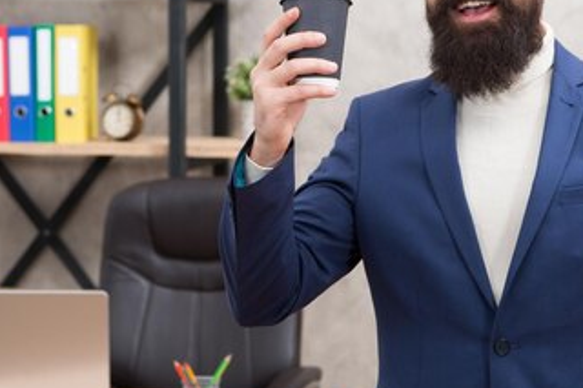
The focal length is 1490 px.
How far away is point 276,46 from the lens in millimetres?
1508

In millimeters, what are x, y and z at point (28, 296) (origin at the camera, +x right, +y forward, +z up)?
(-481, 2728, -186)

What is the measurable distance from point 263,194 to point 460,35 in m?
0.30

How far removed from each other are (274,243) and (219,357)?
1755mm

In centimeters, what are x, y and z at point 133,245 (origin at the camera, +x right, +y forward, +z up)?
(-36, 344, -12)

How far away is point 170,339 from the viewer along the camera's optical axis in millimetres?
3407

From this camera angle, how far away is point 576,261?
1685 mm

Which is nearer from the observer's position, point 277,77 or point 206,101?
point 277,77

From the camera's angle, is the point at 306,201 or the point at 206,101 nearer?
the point at 306,201

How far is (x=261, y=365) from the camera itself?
3340mm

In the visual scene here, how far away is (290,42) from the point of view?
1498 mm

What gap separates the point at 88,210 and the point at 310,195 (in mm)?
2589

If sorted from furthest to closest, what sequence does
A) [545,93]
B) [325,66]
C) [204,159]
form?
[204,159]
[545,93]
[325,66]

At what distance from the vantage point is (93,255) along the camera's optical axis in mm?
4347

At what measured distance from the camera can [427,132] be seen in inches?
70.7

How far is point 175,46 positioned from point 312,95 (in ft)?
8.02

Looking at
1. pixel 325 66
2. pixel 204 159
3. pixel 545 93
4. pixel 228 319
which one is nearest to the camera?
pixel 325 66

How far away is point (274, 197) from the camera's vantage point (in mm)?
1630

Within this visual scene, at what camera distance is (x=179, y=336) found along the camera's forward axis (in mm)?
3409

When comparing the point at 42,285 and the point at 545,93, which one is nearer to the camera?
the point at 545,93

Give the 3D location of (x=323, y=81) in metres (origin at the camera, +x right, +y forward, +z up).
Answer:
(0.03, 1.49, 0.11)

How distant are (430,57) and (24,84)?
7.70ft

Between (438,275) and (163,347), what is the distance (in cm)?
176
